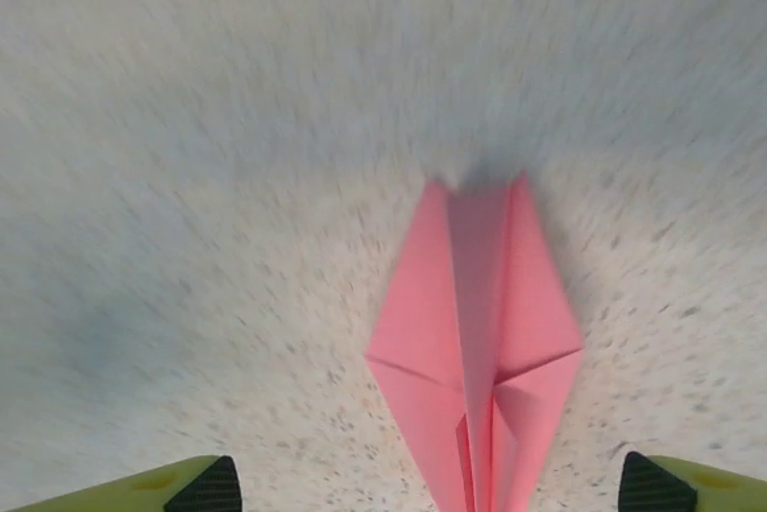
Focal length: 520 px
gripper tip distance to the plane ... 15 cm
